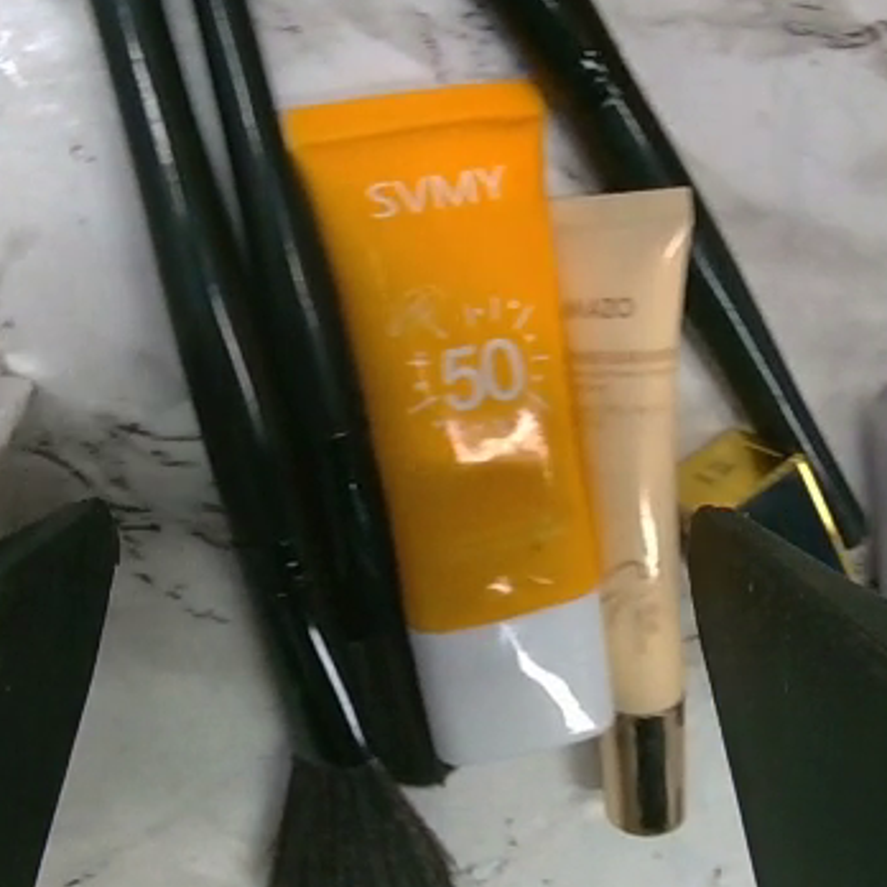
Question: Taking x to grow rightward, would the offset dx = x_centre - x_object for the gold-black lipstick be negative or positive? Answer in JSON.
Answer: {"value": "negative"}

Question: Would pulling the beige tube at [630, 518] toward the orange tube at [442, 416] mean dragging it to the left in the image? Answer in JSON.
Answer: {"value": "yes"}

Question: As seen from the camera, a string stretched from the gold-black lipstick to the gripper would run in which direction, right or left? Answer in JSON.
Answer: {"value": "left"}

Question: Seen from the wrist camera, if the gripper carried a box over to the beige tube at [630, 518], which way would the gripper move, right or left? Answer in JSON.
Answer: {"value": "right"}

